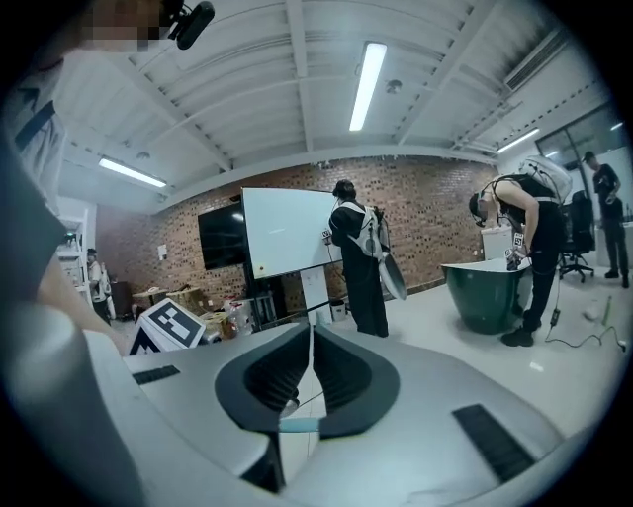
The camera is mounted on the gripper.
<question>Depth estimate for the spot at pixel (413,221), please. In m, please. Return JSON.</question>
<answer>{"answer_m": 2.16}</answer>
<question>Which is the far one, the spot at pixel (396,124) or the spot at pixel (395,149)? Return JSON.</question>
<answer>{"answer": "spot at pixel (395,149)"}</answer>
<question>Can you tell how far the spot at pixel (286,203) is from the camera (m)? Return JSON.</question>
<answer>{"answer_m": 1.44}</answer>
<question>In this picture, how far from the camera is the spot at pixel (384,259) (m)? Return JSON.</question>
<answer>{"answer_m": 1.13}</answer>
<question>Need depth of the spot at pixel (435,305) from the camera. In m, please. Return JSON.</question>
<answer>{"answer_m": 1.58}</answer>
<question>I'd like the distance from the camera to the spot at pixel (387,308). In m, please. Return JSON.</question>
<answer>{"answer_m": 1.94}</answer>
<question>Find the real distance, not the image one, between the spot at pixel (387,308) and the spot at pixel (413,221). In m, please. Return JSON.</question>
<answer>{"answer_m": 1.47}</answer>
